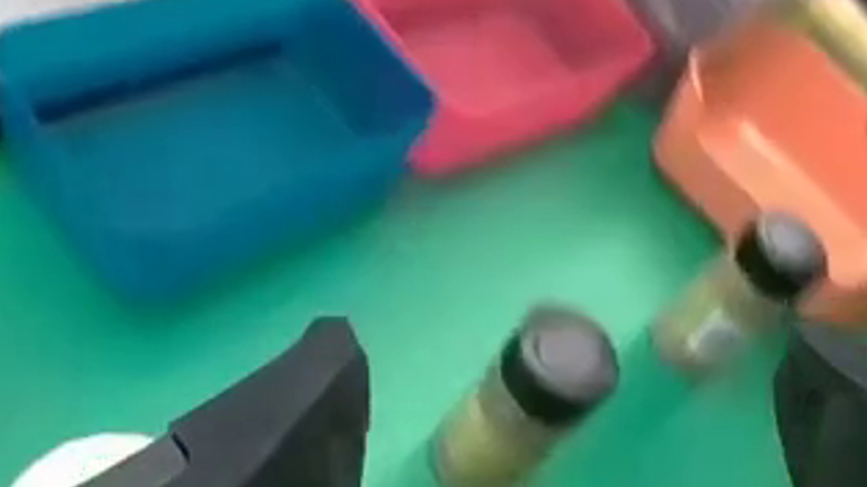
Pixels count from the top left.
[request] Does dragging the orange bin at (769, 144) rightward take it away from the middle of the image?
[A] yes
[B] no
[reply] A
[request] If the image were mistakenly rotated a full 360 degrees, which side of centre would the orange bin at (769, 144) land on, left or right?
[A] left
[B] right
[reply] B
